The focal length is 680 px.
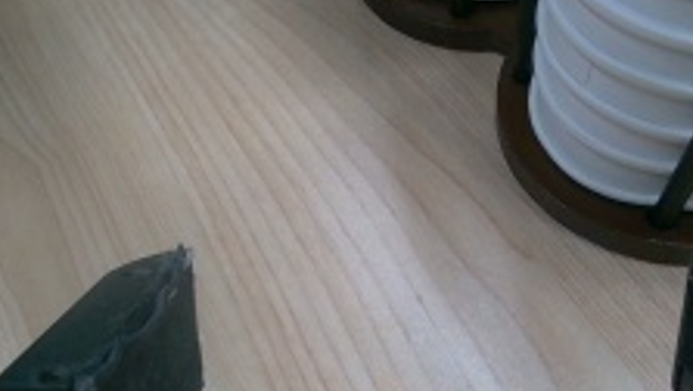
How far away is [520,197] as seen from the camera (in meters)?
0.206

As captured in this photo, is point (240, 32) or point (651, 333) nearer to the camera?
point (651, 333)

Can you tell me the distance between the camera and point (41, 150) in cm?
24.8

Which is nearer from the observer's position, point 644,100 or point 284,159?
point 644,100

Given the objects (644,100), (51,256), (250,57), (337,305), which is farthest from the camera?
(250,57)

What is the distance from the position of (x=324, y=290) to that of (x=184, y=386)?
4.26 inches

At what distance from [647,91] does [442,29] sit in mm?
100

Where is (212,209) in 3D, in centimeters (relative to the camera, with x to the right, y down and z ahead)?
(-4.3, 0.5, 22.1)

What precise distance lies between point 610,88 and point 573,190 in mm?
40

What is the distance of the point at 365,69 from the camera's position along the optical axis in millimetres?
246

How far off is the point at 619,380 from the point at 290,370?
0.290ft

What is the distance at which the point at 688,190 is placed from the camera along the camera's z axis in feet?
0.532

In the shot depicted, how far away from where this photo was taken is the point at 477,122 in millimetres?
224

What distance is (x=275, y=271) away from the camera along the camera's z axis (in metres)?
0.204

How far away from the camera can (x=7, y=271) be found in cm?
22.0

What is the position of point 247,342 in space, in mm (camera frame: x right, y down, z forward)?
(-28, 42, 192)

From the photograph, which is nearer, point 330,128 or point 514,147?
point 514,147

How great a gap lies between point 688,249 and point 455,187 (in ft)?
0.228

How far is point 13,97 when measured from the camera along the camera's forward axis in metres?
0.266

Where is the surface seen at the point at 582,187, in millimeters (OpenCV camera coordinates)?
(67, -2, 190)

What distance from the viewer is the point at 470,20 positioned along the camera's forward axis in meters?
0.237

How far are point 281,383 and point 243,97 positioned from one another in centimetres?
10.9

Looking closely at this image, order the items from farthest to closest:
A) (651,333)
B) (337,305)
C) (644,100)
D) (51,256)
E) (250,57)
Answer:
(250,57), (51,256), (337,305), (651,333), (644,100)
